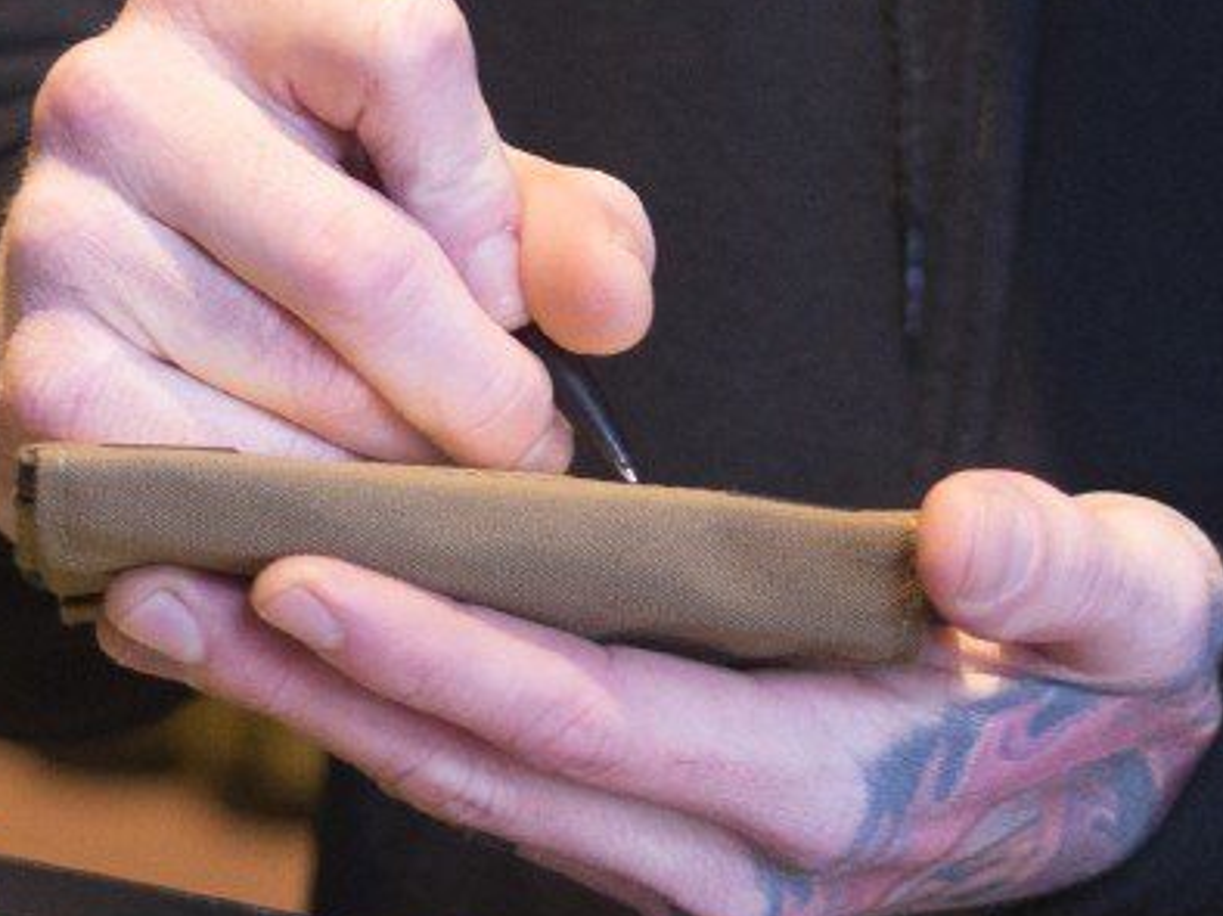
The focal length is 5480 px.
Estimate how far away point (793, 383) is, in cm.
98.6
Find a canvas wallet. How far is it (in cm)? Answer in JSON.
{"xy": [495, 544], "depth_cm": 75.8}
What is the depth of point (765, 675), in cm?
79.5
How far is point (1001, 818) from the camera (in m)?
0.827
